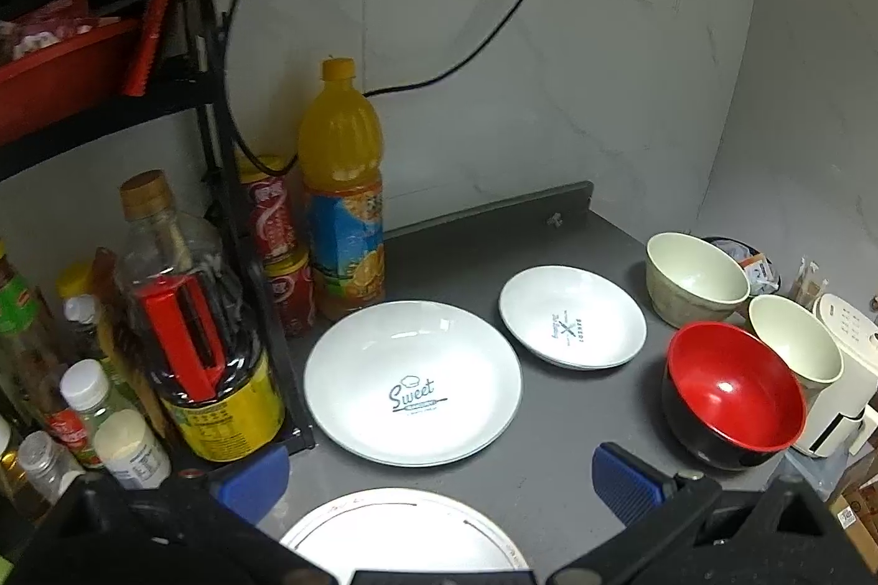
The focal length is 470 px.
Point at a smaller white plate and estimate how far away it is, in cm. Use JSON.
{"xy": [577, 321], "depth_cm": 53.7}
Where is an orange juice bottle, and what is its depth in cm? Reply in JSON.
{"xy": [339, 147], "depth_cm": 38.0}
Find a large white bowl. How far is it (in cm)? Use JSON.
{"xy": [691, 298], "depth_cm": 48.5}
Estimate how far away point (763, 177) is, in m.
0.89
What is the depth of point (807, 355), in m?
0.47
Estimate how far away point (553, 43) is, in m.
0.52
